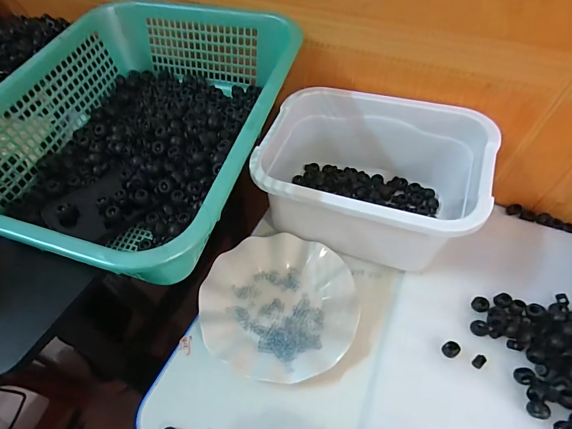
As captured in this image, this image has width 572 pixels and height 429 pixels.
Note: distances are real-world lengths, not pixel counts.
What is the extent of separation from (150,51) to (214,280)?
354mm

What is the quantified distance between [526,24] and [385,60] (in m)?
0.135

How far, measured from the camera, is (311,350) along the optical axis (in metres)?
0.390

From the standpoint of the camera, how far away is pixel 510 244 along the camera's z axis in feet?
1.629

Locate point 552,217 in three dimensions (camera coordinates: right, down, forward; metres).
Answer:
(0.345, 0.008, 0.520)

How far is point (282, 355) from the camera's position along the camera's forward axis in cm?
38.6

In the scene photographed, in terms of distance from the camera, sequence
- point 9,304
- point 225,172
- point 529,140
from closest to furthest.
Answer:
1. point 225,172
2. point 9,304
3. point 529,140

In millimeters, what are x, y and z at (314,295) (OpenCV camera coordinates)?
(32, 102, 440)

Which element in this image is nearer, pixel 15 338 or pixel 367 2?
pixel 15 338

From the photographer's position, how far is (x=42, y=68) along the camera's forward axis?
1.344 ft

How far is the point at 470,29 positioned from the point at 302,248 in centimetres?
29.3

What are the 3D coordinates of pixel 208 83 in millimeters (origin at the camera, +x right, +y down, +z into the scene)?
(-117, -190, 532)

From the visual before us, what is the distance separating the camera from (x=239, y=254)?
1.529 feet

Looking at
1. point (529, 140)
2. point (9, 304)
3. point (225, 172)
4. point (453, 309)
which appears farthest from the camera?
point (529, 140)

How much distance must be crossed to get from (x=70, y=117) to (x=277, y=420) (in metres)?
0.450

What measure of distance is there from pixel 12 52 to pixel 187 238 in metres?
0.573

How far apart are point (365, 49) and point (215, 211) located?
31.2 cm

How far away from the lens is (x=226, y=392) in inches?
14.19

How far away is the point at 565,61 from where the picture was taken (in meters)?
0.408

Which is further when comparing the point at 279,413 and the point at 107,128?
the point at 107,128

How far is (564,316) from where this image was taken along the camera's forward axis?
1.369 ft

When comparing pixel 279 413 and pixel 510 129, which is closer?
pixel 279 413

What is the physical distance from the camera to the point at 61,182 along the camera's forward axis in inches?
15.21
